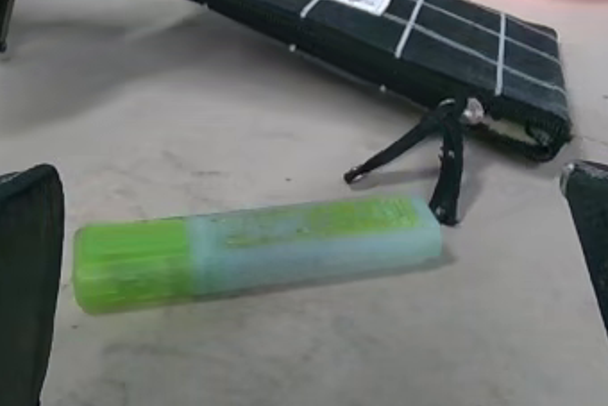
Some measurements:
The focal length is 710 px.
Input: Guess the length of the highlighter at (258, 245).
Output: Around 4.4 in.
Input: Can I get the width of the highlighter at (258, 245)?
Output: Around 1.0 in.
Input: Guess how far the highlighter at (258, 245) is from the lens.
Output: Around 8.5 in.
